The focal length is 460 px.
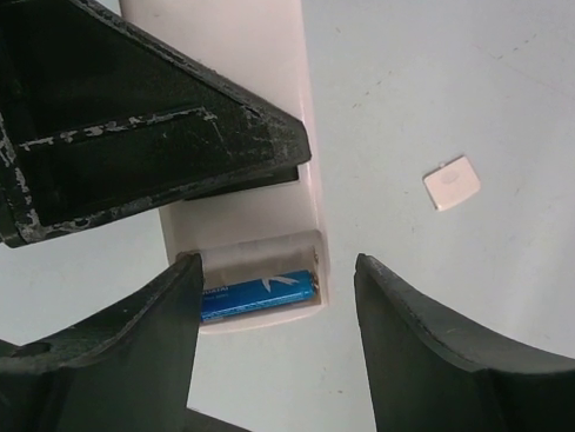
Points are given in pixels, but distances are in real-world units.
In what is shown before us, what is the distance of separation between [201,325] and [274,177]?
55 mm

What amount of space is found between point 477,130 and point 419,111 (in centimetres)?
6.1

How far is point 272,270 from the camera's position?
6.15 inches

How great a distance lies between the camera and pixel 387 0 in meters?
0.399

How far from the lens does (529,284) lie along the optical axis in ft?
1.434

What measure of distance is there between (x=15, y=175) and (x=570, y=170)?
0.481 m

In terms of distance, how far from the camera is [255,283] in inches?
6.14

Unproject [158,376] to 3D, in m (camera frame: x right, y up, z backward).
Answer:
(-0.028, -0.034, -0.098)

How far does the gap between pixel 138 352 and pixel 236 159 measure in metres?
0.063

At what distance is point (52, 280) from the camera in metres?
0.337

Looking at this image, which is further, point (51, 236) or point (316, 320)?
point (316, 320)

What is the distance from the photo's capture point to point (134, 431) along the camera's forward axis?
0.274 feet

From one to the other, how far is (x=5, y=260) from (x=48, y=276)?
1.25 inches

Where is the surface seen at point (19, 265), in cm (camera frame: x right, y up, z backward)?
(-19.6, -3.6, -33.1)

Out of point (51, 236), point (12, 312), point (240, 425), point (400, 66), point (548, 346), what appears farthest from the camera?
point (548, 346)

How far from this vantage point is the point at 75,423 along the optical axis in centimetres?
6.0

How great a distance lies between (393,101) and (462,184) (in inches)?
3.84

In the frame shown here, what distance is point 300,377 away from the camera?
385 millimetres

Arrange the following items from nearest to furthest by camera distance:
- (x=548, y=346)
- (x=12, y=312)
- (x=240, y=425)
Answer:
(x=12, y=312) < (x=240, y=425) < (x=548, y=346)

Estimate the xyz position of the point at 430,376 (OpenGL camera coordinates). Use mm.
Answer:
(24, -27, -76)

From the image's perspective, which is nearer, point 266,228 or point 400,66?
point 266,228

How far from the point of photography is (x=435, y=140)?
16.21 inches
